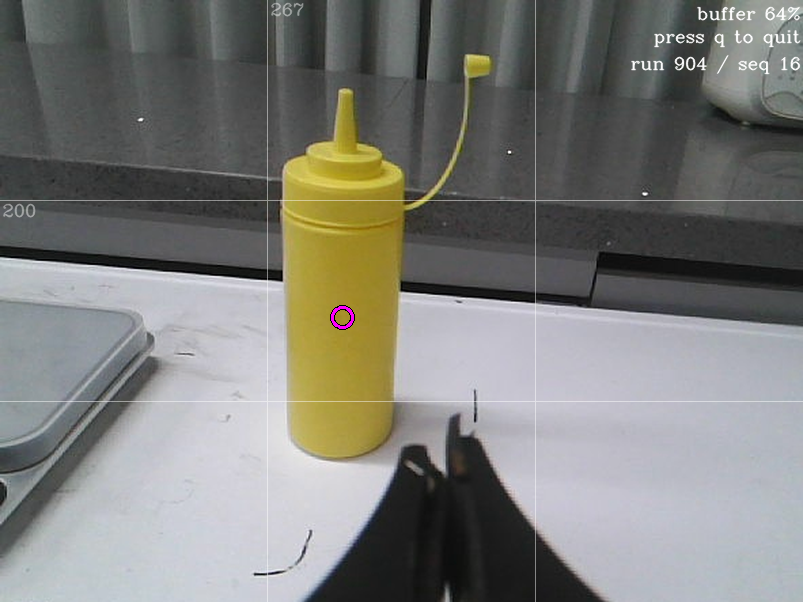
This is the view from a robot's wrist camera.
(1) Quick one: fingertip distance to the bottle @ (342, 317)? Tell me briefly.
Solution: Looks like 23.4cm.
